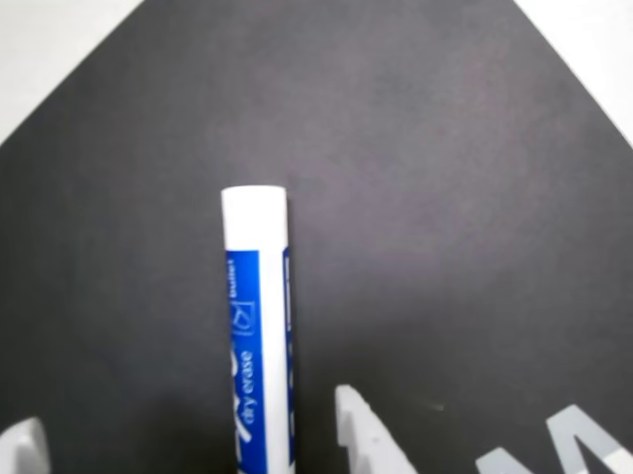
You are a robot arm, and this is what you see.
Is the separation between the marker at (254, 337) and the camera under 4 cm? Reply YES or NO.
NO
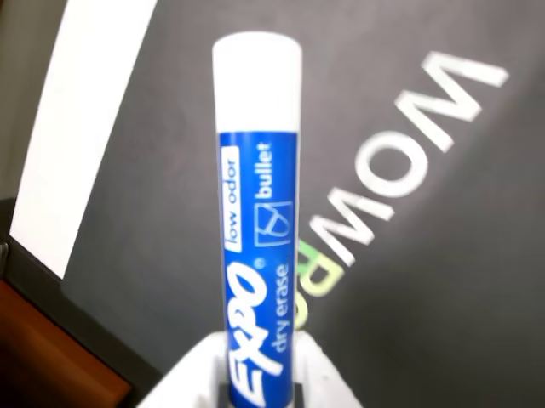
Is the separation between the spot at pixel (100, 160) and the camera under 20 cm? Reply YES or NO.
NO
